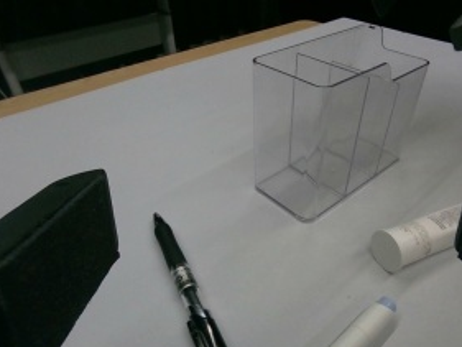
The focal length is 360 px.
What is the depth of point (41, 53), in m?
1.484
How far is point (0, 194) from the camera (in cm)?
28.7
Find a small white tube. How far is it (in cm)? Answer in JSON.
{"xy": [406, 242], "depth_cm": 20.9}
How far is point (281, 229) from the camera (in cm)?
25.3
